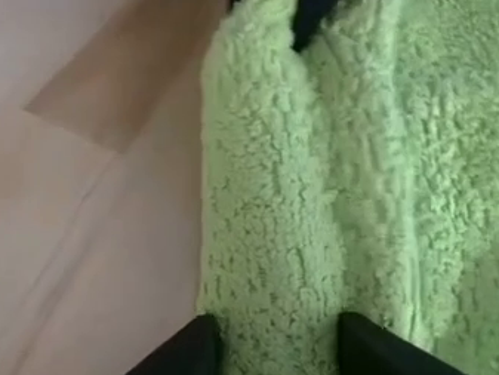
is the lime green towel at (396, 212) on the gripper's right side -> yes
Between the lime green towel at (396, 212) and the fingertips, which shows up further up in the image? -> the lime green towel at (396, 212)
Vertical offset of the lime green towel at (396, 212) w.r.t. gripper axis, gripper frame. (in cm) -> up 2.7 centimetres
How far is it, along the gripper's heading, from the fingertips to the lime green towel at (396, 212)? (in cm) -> 0.9 centimetres
